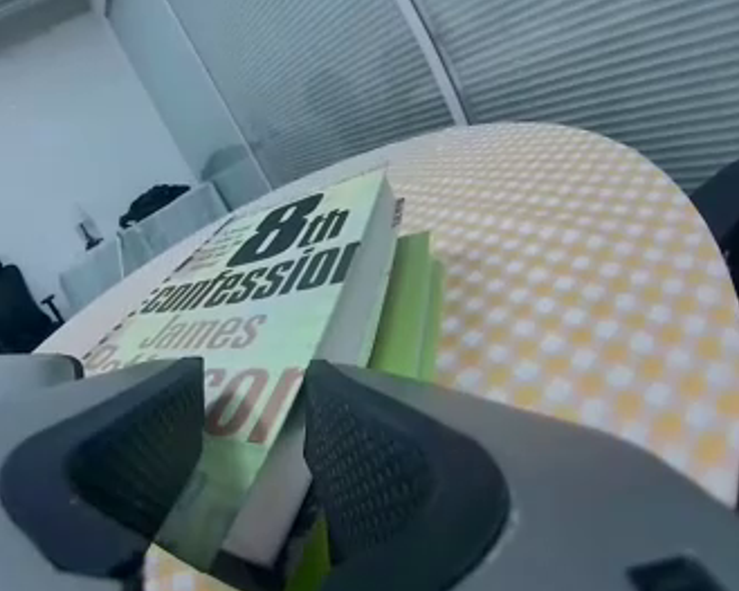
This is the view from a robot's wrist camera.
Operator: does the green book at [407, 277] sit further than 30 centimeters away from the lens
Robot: No
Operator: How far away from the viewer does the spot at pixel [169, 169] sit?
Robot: 216.3 centimeters
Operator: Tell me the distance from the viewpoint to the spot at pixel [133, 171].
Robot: 200.0 centimeters
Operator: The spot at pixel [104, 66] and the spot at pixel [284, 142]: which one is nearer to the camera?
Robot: The spot at pixel [284, 142]
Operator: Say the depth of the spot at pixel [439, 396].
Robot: 9.1 centimeters
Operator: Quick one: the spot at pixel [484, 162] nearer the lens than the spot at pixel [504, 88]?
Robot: Yes
